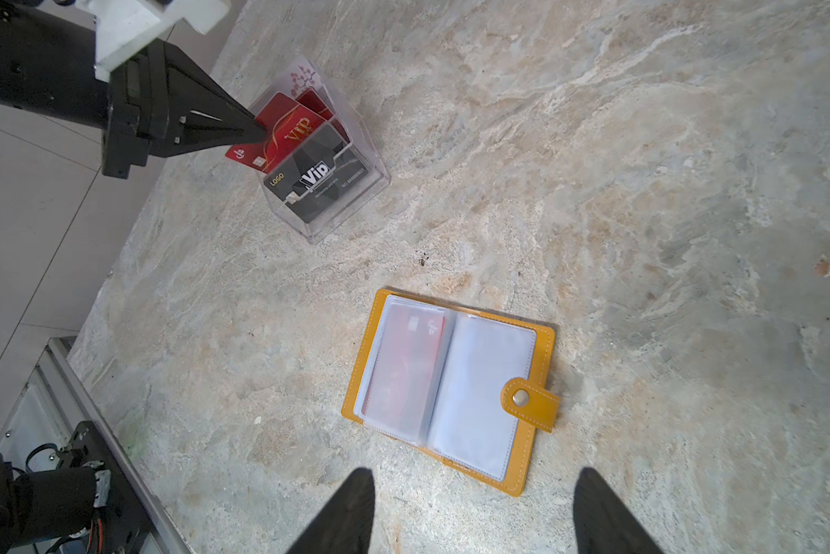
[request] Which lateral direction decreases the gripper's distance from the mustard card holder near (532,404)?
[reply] right
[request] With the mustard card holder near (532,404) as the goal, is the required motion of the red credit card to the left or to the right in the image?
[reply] right
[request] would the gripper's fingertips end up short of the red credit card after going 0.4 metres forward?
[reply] no
